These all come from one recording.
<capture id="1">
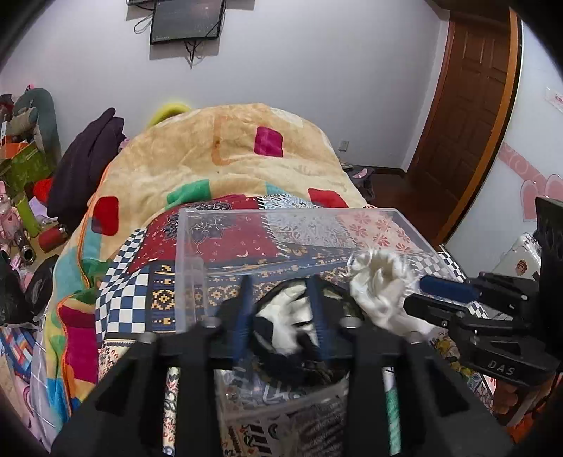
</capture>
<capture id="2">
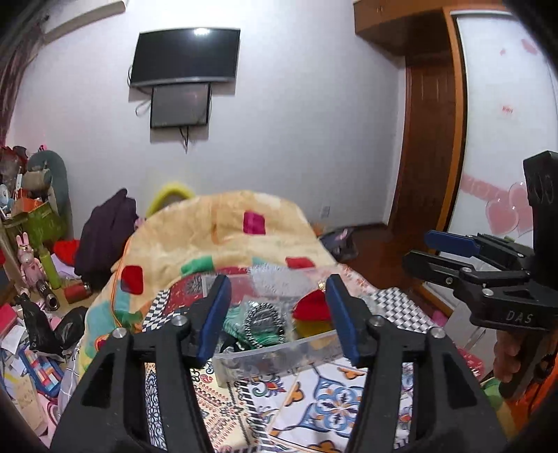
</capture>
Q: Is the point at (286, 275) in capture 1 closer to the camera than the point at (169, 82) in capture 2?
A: yes
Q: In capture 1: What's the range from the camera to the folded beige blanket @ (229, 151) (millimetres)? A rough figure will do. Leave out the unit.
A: 522
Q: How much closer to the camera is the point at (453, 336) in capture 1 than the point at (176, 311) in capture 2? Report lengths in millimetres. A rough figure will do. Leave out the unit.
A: 242
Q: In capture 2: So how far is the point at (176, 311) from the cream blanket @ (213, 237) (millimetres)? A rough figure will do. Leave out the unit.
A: 380
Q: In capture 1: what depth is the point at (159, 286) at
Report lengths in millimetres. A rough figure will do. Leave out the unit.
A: 191
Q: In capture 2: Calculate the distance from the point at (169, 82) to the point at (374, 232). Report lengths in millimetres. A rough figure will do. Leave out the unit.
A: 2358
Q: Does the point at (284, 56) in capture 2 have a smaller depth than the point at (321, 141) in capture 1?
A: no
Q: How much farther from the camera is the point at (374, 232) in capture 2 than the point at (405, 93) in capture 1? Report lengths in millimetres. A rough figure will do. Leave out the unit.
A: 806
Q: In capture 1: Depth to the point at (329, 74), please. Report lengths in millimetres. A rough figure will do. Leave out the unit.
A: 1191
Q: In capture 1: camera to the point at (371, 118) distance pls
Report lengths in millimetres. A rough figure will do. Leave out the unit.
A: 1531
